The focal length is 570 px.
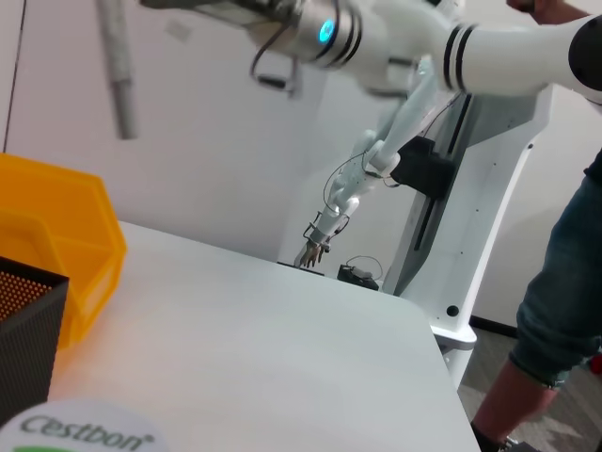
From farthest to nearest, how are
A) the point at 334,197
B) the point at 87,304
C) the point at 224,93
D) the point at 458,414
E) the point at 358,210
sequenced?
the point at 358,210 > the point at 334,197 > the point at 224,93 > the point at 458,414 > the point at 87,304

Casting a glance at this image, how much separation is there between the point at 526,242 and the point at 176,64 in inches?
99.47

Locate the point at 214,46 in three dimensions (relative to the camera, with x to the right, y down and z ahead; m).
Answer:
(-0.104, -0.238, 0.753)

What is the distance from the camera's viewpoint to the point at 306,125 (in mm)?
786

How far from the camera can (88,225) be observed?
1.671 ft

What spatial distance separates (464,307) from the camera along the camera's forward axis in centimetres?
204.0

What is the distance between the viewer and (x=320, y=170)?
263.4 cm

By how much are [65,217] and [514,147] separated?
5.485 ft

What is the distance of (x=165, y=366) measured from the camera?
0.47 m

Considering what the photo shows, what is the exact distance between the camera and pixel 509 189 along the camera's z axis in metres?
1.93

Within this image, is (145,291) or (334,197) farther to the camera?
(334,197)

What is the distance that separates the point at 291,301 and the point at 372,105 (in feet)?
6.63

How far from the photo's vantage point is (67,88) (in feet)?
2.51

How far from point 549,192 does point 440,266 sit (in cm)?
111.1

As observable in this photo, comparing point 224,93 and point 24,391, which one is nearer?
point 24,391

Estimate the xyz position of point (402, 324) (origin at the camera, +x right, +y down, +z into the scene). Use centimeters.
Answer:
(12.9, 11.6, 69.1)

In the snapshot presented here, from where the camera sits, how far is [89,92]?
0.77 meters

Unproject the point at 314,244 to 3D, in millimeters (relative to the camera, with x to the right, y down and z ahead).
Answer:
(71, 57, 2033)

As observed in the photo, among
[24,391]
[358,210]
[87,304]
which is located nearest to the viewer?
[24,391]

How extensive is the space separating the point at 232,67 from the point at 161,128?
12.8 centimetres

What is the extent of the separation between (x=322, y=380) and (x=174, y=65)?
0.47m

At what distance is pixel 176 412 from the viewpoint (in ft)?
1.36

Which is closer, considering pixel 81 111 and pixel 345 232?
pixel 81 111
